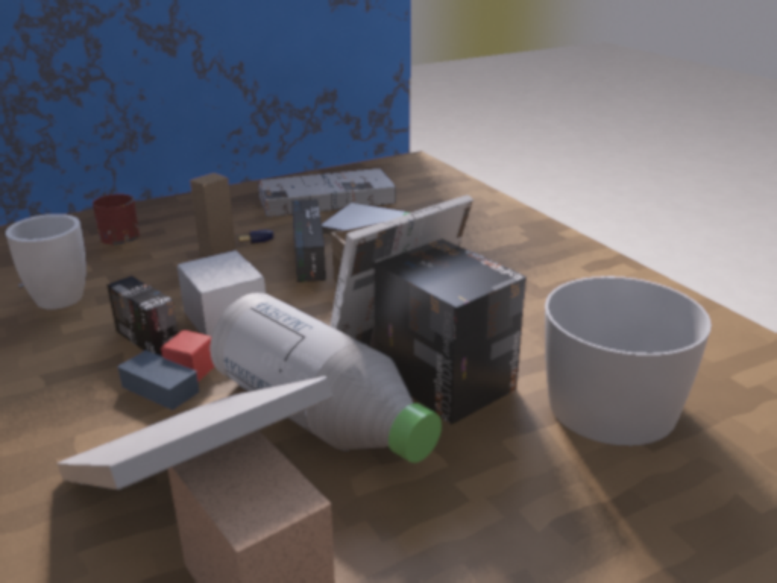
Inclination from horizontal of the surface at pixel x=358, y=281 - 73 degrees
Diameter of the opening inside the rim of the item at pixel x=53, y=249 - 4.8cm
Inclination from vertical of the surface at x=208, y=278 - 90 degrees
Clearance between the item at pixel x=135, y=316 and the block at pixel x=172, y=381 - 1.4cm
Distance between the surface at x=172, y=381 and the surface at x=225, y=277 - 10.6cm
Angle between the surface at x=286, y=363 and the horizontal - 49 degrees
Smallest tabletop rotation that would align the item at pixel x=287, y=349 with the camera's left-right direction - 44 degrees
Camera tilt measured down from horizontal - 28 degrees
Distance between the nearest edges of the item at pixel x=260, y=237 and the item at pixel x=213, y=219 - 0.9cm
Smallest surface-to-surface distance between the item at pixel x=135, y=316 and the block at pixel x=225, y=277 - 2.0cm
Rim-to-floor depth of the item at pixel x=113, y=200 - 3.1cm
